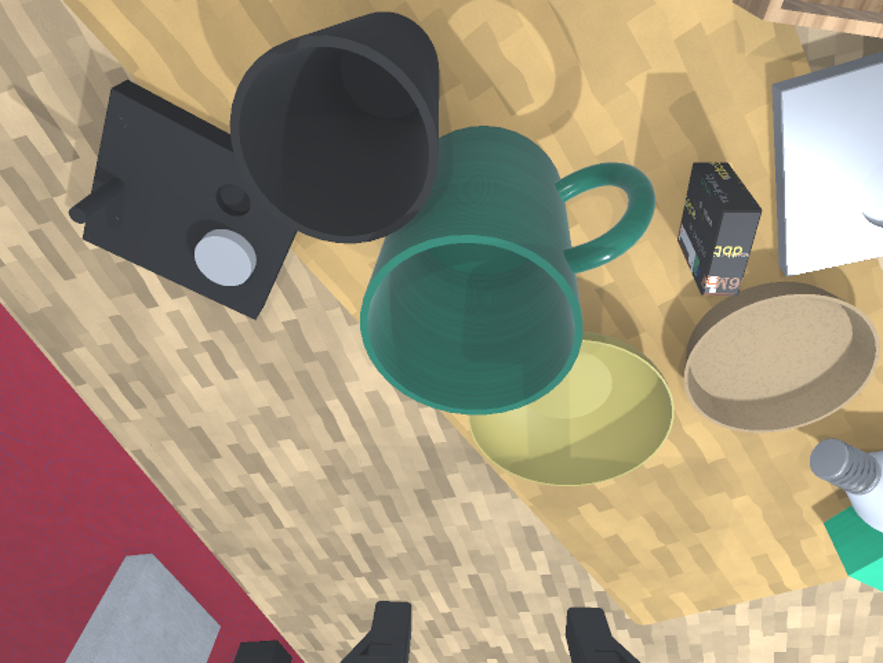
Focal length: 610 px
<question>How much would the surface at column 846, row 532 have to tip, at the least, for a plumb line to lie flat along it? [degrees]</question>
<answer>0°</answer>
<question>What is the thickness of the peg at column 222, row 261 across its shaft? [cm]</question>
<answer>3 centimetres</answer>
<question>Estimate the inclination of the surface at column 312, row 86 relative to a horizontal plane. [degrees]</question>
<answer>84°</answer>
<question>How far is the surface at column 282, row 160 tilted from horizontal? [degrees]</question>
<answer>84°</answer>
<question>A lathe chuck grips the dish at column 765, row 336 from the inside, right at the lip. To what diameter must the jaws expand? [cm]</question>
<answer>9 centimetres</answer>
